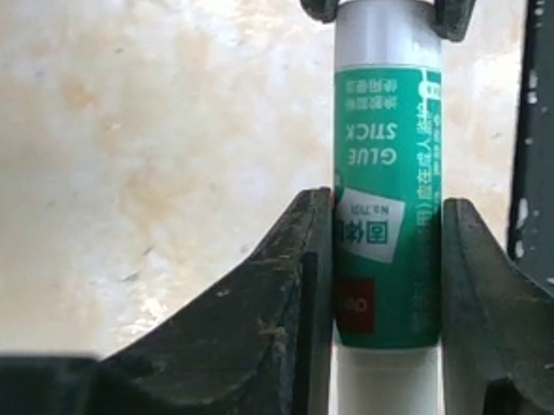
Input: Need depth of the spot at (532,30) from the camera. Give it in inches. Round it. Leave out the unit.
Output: 16
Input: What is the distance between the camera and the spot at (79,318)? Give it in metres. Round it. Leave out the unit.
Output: 0.32
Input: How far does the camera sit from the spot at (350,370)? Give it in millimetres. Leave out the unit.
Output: 140
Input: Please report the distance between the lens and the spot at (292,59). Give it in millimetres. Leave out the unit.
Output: 349
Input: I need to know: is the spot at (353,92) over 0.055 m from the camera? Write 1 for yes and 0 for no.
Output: 1
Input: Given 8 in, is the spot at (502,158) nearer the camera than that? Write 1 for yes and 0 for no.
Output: 0
